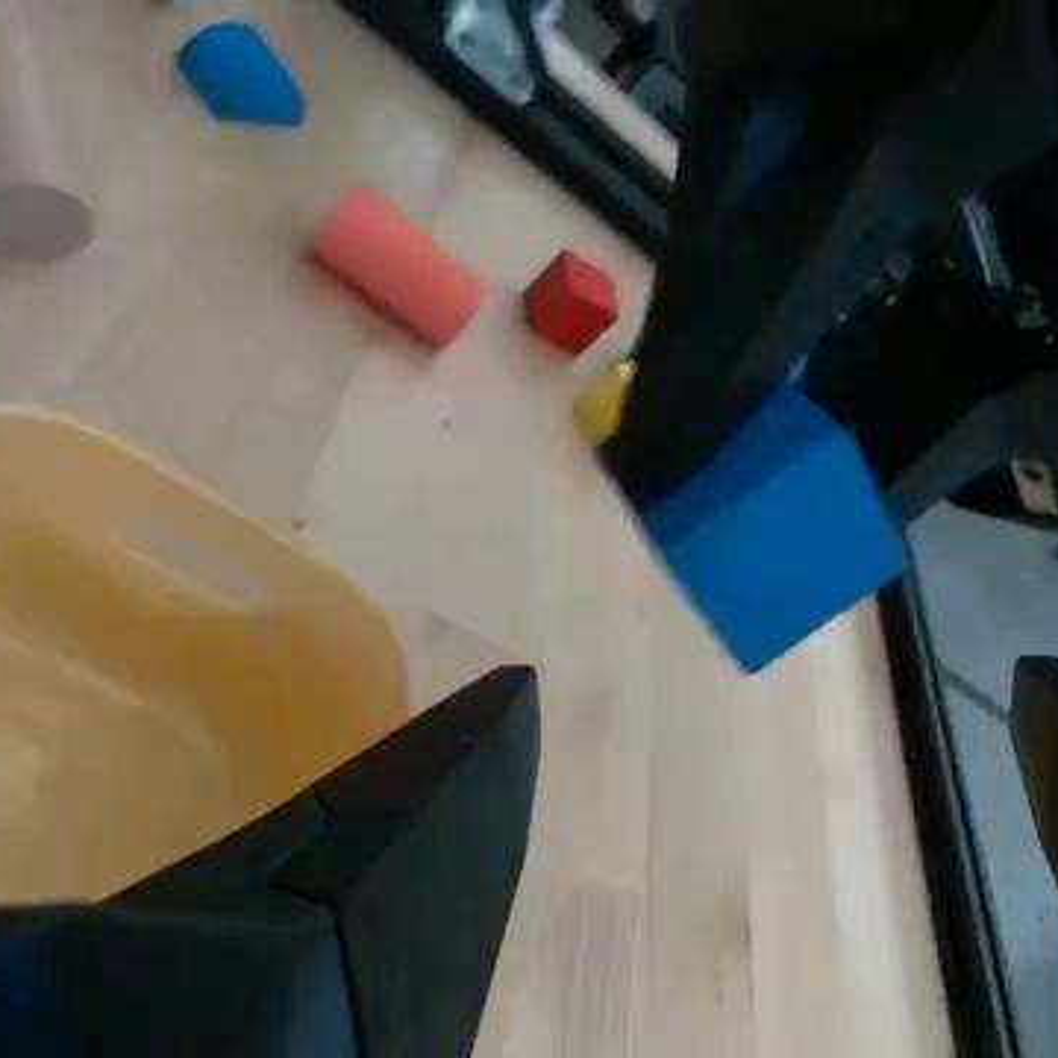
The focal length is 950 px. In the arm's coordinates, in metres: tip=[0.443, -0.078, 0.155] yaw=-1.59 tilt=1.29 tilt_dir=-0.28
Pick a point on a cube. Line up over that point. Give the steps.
Cube: at (771, 533)
Going straight down, the gripper lands at: (190, 1057)
Offset right in the image ≈ 0.002 m
Offset up in the image ≈ 0.026 m
Image right, in the arm's axes = (cos(yaw), sin(yaw)) = (cos(-1.59), sin(-1.59)) = (-0.019, -1.000)
Image up, in the arm's axes = (-sin(yaw), cos(yaw)) = (1.000, -0.019)
Move = offset right × image right + offset up × image up = 0.002 × (-0.019, -1.000) + 0.026 × (1.000, -0.019) = (0.026, -0.002) m
New position = tip + move = (0.443, -0.078) + (0.026, -0.002) = (0.469, -0.080) m
Length of the move = √(0.026² + (-0.002)²) = 0.026 m
Lined up to begin with (within 0.02 m)? 0.026 ≥ 0.02, so no
